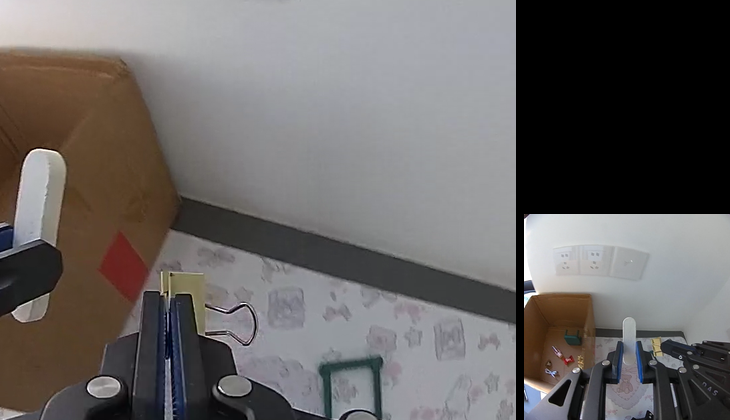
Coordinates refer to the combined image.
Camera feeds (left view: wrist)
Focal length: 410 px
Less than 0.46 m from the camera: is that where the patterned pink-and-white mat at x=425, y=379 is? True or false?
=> true
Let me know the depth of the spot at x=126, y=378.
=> About 0.08 m.
